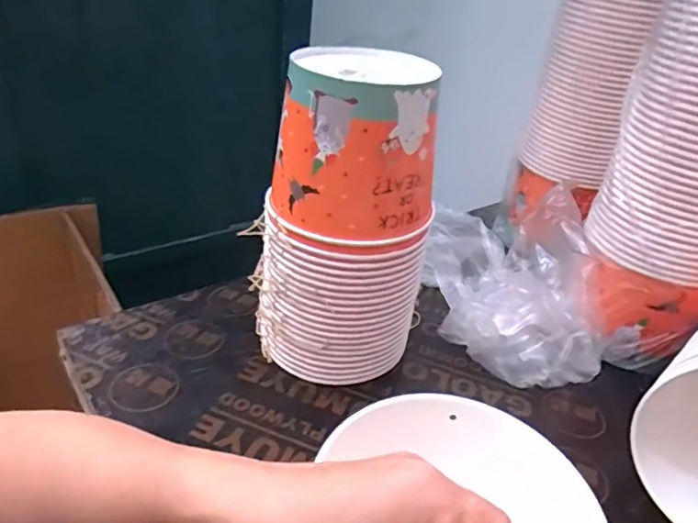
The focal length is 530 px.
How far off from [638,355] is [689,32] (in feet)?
1.127

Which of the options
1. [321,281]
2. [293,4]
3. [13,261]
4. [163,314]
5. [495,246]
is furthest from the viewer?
[293,4]

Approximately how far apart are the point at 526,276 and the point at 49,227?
99.0 centimetres

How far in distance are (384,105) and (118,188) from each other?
1.059 m

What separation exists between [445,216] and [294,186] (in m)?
0.303

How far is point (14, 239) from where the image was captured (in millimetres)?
1108

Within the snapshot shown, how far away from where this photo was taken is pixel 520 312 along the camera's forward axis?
556mm

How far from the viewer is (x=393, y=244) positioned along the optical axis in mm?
481

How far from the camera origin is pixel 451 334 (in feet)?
1.950

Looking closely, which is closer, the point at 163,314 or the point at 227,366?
the point at 227,366

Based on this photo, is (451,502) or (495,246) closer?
(451,502)

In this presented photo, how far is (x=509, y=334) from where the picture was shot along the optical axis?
54.7cm

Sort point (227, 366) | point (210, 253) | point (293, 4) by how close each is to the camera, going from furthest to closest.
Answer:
1. point (210, 253)
2. point (293, 4)
3. point (227, 366)

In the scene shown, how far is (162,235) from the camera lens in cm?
143.8

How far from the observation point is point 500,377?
0.568 metres

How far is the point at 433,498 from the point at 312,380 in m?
0.343

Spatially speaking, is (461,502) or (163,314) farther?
(163,314)

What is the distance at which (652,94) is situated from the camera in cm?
51.6

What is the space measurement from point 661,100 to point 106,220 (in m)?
1.226

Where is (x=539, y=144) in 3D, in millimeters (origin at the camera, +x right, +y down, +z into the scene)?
(278, -171, 777)

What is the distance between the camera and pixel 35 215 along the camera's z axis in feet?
3.599

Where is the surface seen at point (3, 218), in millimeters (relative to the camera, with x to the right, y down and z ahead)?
(-697, -86, 1072)

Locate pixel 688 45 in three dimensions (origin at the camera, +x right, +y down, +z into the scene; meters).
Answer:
(0.301, -0.192, 0.472)
